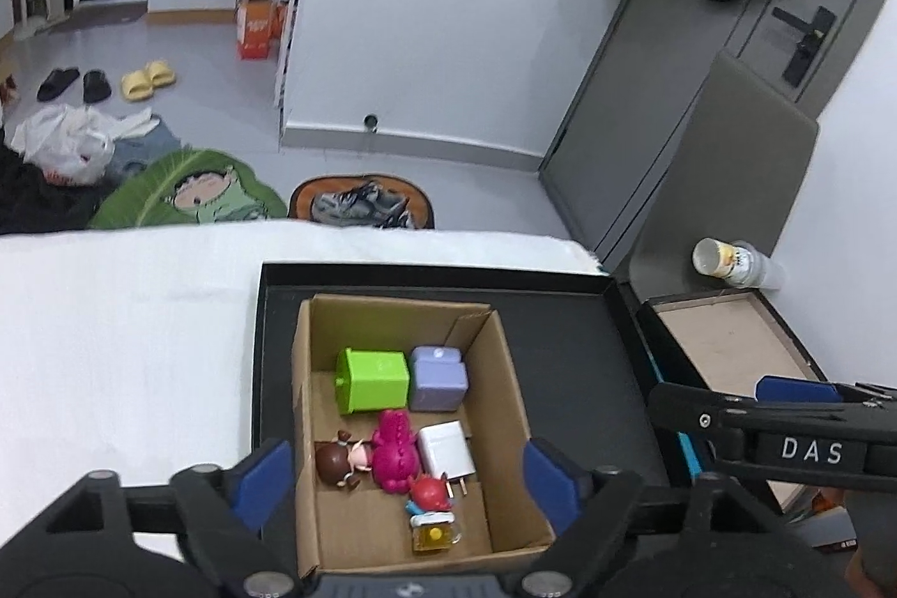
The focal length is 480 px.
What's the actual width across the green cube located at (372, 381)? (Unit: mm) 64 millimetres
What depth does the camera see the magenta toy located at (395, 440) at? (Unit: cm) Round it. 37 centimetres
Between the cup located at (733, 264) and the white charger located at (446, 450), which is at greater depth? The cup
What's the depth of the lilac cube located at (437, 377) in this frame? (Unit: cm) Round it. 40 centimetres
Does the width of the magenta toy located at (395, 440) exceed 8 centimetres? No
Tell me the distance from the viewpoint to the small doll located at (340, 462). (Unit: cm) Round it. 35 centimetres
